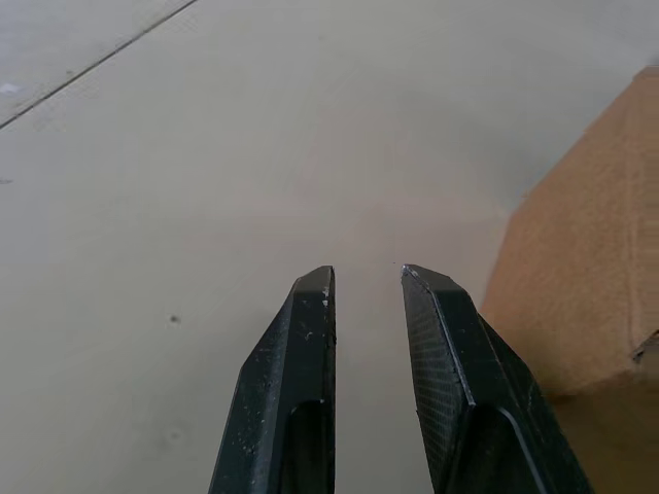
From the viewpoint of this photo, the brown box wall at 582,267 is 3 inches away.
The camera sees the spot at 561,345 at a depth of 3 inches.
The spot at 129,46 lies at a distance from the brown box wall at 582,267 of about 7 inches.
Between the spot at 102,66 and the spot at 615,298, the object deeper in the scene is the spot at 102,66.
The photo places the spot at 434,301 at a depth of 3 inches.
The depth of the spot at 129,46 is 6 inches.
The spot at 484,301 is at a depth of 5 inches.
